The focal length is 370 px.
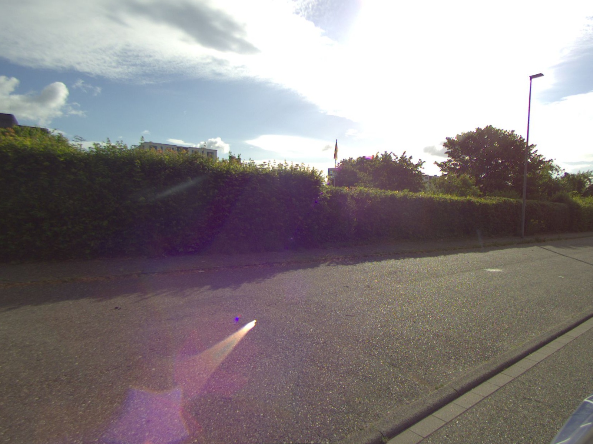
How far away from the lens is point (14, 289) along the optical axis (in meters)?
5.25

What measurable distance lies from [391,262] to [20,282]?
7.60 meters

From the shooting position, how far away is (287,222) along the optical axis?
10.5 m

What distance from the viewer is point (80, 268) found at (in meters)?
6.52

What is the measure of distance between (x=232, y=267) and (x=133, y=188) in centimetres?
270

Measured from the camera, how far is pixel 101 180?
24.4 feet

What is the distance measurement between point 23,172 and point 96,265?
2.13 metres

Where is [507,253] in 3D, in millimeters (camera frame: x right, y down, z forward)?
(7228, 1024, 12512)

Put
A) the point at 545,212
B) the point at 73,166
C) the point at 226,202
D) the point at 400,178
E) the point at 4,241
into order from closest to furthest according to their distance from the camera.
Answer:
1. the point at 4,241
2. the point at 73,166
3. the point at 226,202
4. the point at 545,212
5. the point at 400,178

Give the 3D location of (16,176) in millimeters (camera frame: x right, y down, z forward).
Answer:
(-5125, -802, 6773)

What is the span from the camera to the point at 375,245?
12231 millimetres

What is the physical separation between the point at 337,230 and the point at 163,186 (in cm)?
577

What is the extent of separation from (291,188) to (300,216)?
833mm

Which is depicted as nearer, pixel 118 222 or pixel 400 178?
pixel 118 222

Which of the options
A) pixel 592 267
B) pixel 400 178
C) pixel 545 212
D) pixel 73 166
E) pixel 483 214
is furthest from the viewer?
pixel 400 178

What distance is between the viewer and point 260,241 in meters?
9.87

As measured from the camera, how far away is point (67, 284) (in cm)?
571

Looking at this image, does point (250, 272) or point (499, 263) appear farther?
point (499, 263)

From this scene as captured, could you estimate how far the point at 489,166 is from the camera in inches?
1373

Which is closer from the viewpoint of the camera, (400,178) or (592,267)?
(592,267)

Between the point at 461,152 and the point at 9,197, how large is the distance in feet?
130

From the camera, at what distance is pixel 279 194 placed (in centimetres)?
1035

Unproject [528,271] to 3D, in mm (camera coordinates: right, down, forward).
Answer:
(5764, 1184, 9095)
